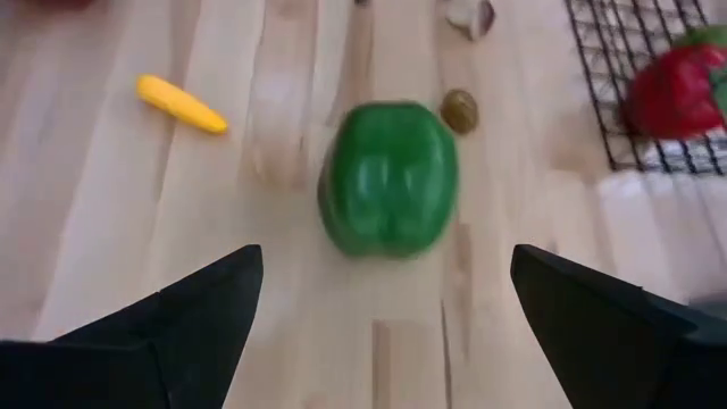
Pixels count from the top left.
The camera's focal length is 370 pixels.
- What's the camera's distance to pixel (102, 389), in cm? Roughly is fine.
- Approx. 5 cm.
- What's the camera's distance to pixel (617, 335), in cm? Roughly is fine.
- Approx. 7 cm.
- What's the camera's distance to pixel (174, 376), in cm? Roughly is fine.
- Approx. 7 cm.
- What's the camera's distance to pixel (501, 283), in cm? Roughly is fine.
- Approx. 24 cm.
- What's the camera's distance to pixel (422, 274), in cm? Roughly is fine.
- Approx. 23 cm.
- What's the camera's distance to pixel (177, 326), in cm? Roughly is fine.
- Approx. 7 cm.
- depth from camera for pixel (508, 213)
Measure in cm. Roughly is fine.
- Approx. 26 cm.
